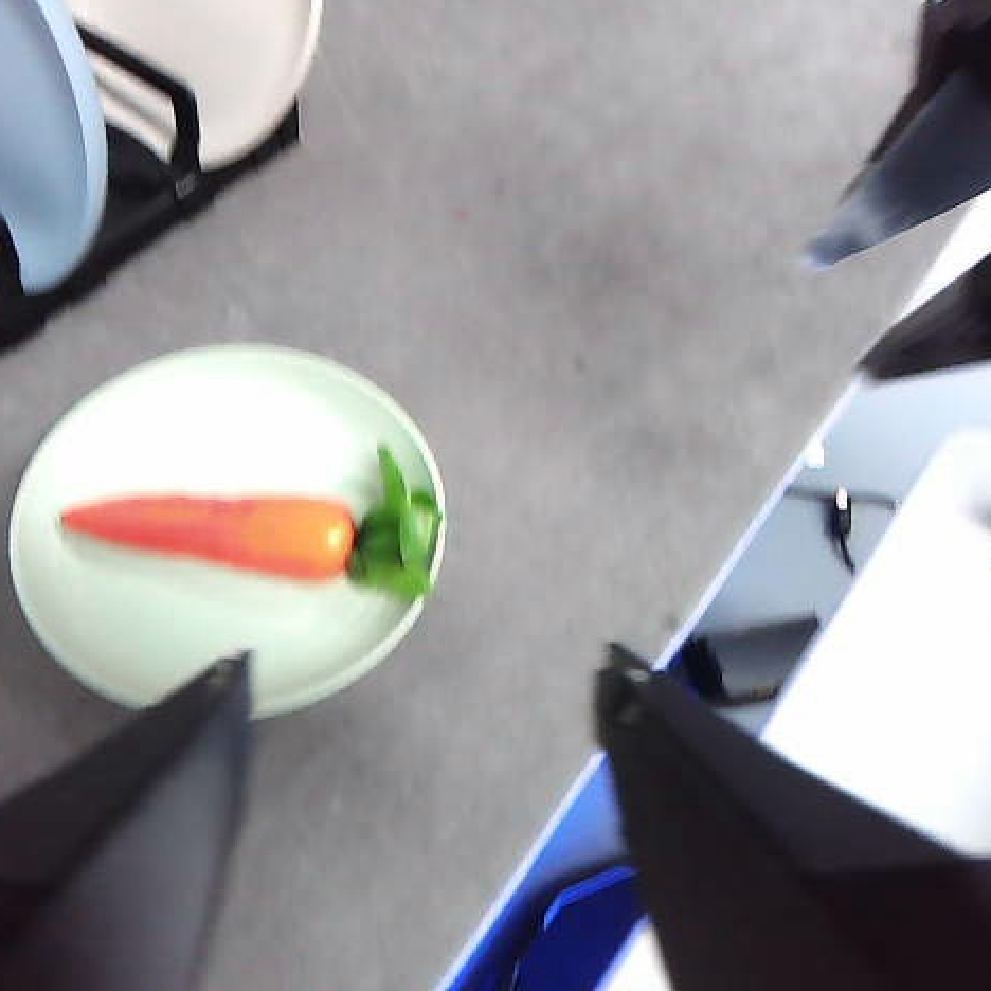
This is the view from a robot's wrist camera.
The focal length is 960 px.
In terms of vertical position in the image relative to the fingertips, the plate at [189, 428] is further up.
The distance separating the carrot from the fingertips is 33.9 centimetres.
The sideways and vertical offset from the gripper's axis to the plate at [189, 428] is 12.4 centimetres left and 7.7 centimetres down.
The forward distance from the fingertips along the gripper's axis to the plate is 36.5 centimetres.
